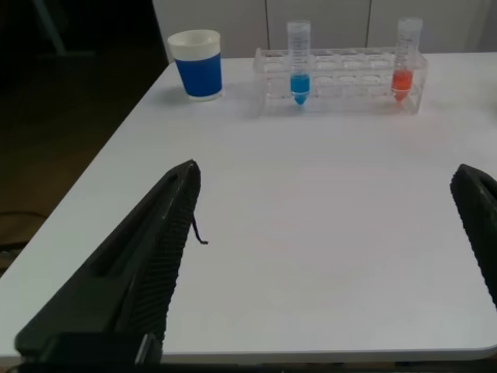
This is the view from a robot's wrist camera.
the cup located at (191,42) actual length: 107 millimetres
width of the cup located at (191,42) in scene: 63 millimetres
